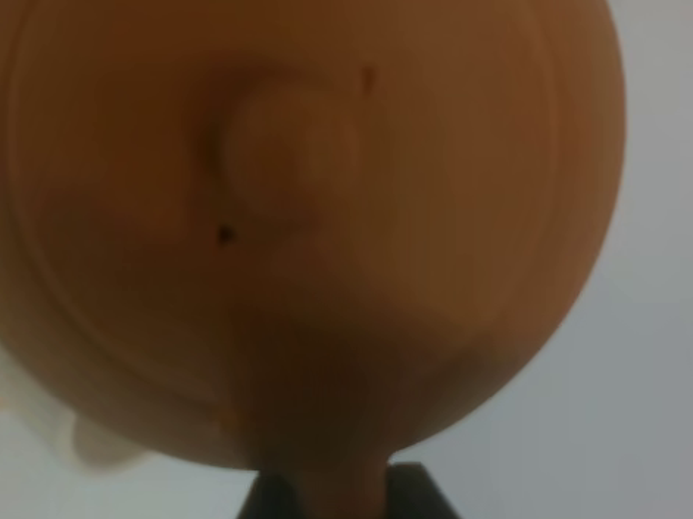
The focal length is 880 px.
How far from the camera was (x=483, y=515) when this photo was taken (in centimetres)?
43.6

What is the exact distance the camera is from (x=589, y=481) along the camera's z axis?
42.9cm

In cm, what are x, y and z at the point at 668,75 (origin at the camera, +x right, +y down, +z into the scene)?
(13.5, -7.7, 38.6)

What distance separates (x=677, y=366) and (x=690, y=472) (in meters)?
0.06

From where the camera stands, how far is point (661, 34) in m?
0.38

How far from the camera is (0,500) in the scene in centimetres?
25.0

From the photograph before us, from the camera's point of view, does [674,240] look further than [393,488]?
Yes

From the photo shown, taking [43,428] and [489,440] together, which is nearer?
[43,428]

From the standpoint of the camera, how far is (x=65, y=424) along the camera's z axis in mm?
193

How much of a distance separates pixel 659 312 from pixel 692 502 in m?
0.10

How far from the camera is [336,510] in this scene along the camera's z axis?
10.2 cm

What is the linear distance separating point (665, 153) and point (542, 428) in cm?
13.6

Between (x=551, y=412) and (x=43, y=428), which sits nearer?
(x=43, y=428)

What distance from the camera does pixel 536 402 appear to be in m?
0.42

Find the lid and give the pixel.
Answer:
(281, 162)

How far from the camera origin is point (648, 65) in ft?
1.27

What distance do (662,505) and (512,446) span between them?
0.08m

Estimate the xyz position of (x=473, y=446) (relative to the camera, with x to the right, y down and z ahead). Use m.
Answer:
(0.061, 0.090, 0.428)
